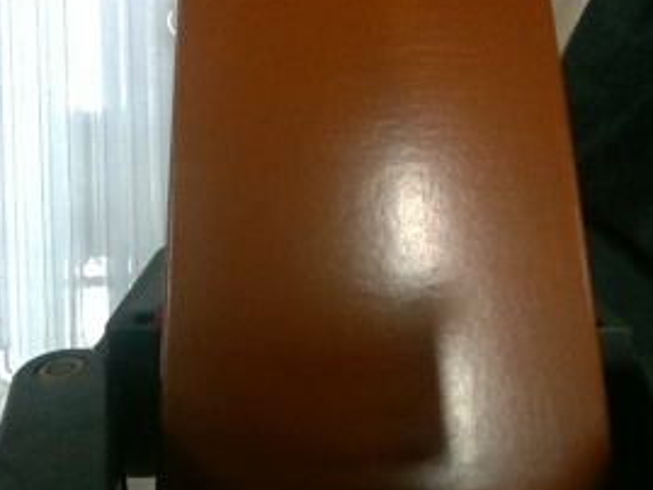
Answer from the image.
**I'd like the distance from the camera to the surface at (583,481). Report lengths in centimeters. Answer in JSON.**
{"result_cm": 6.8}

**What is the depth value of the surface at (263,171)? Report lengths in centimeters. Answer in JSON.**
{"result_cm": 7.1}

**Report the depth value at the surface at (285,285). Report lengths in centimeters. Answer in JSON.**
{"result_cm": 6.9}

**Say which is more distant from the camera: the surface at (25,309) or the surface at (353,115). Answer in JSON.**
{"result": "surface at (25,309)"}

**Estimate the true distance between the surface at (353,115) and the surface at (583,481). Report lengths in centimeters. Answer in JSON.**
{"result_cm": 5.6}

